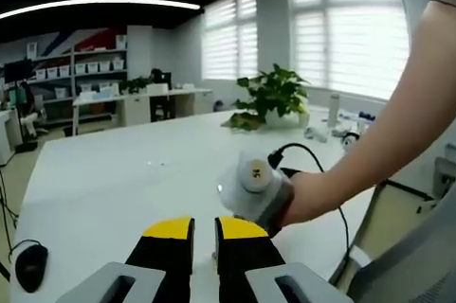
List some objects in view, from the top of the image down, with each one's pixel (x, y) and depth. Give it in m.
- white storage bin: [104, 66], 4.878 m
- white storage bin: [52, 73], 4.117 m
- green potted plant: [134, 86], 3.479 m
- white storage bin: [61, 93], 4.348 m
- green potted plant: [277, 94], 0.982 m
- white desk: [132, 109], 3.063 m

